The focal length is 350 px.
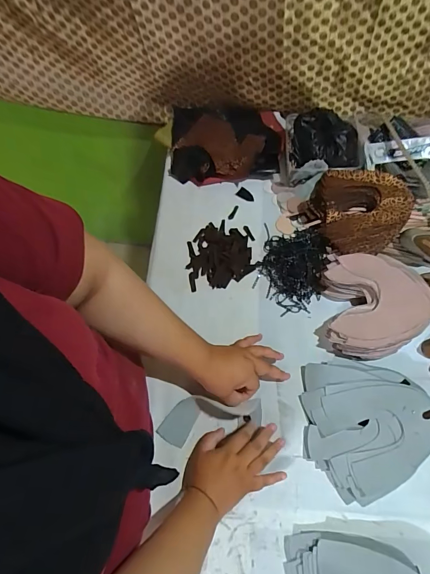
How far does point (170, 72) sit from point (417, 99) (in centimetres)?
58.6

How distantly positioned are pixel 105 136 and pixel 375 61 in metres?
0.79

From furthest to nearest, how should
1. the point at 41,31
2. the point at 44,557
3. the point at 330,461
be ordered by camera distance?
the point at 41,31 > the point at 330,461 > the point at 44,557

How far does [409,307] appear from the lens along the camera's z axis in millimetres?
607

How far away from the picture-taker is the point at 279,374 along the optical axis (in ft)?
1.99

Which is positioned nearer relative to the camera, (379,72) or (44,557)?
(44,557)

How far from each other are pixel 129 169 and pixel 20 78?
408mm

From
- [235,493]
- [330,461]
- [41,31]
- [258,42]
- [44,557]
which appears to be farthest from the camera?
[41,31]

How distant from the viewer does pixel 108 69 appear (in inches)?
34.44

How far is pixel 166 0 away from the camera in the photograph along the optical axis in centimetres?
69.2

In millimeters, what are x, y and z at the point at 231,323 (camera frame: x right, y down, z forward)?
(32, 72, 677)

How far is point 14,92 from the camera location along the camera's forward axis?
0.94 meters

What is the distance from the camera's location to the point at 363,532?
1.726 ft

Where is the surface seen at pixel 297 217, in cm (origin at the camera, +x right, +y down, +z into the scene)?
(18.2, -15.3, 75.4)

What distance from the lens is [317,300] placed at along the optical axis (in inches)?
27.15

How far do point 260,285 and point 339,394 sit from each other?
252mm

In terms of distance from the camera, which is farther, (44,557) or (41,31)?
(41,31)

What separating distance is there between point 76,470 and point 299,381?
1.500ft

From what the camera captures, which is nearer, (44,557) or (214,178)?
(44,557)

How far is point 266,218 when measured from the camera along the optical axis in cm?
77.3

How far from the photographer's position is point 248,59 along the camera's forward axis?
0.77 meters

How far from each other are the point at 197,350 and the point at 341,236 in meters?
0.36

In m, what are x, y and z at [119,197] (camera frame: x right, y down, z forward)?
(-0.378, -0.357, 1.394)
